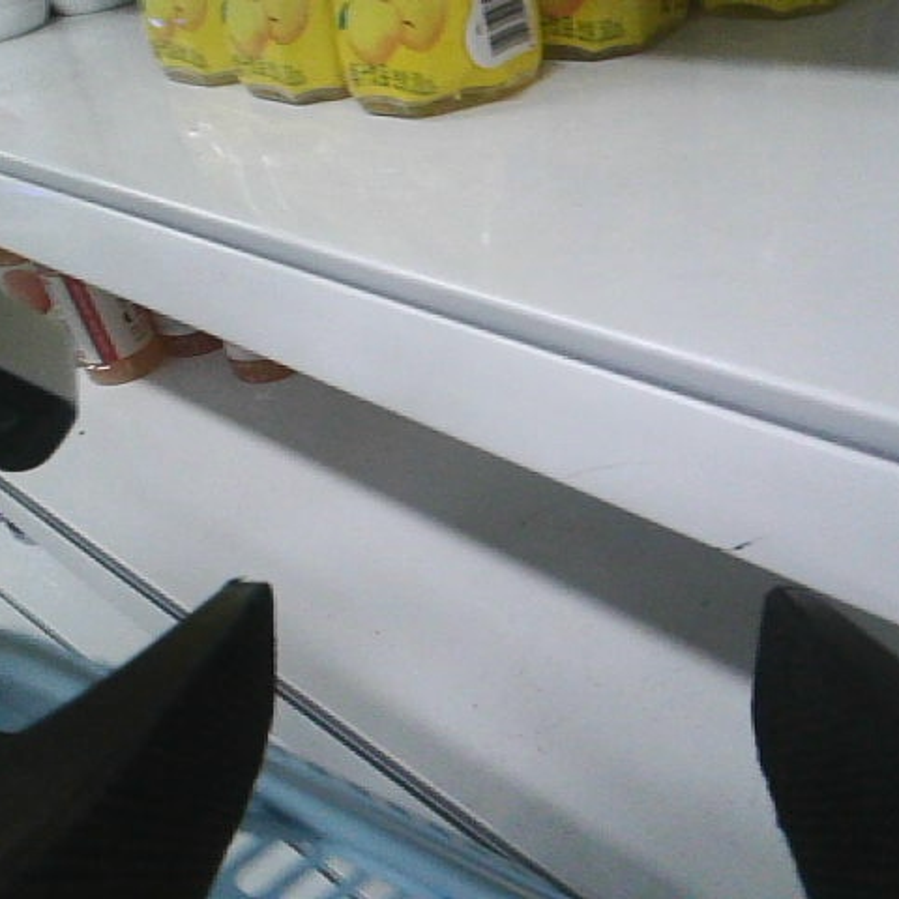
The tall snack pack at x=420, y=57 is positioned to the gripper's left.
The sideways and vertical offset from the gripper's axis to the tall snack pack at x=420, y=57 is 3cm to the left and 7cm up.
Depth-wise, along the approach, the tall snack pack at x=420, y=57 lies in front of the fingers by 23cm.
